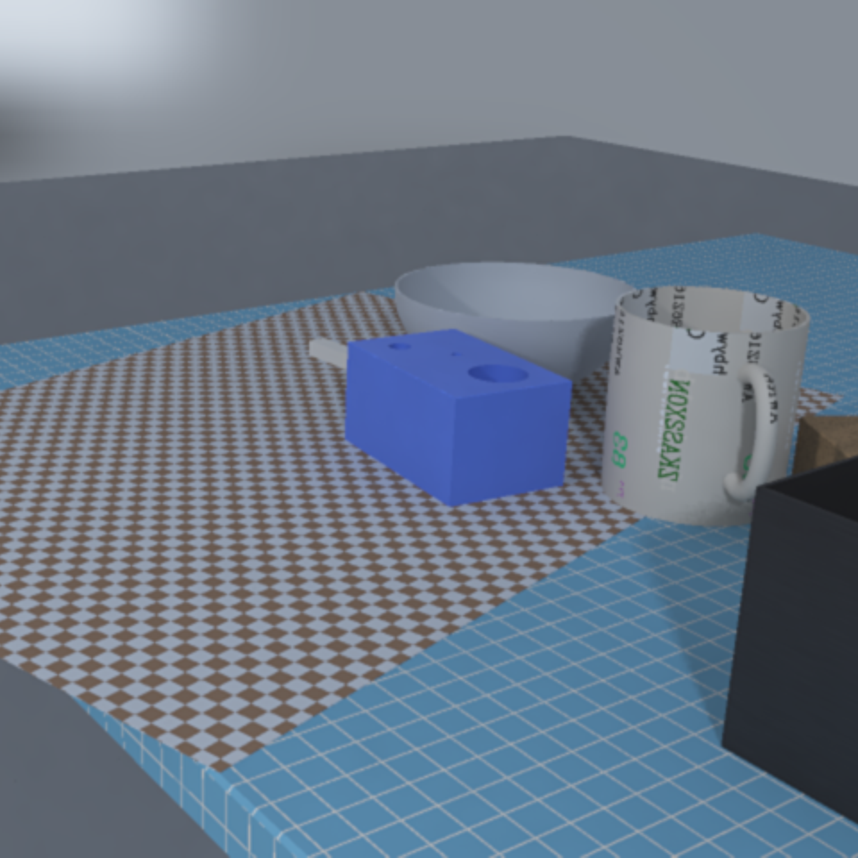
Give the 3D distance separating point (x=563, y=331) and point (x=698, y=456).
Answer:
15.8 cm.
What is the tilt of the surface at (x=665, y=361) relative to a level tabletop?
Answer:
90 degrees.
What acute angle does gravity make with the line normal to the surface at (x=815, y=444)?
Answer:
89 degrees.
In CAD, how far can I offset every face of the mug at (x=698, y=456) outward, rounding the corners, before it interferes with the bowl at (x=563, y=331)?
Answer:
6.8 cm.
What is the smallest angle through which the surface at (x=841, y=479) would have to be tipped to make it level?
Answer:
90 degrees.
